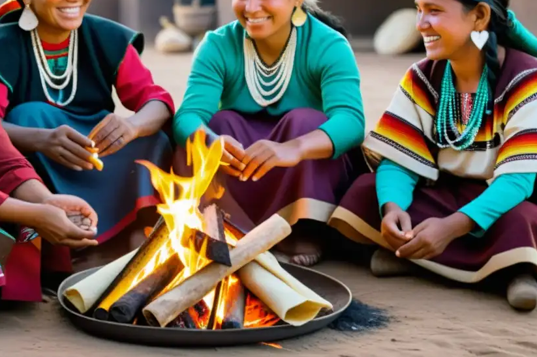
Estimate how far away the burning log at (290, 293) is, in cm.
307.8
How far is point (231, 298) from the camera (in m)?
3.066
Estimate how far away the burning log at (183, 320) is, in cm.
299.0
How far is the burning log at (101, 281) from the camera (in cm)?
315.8
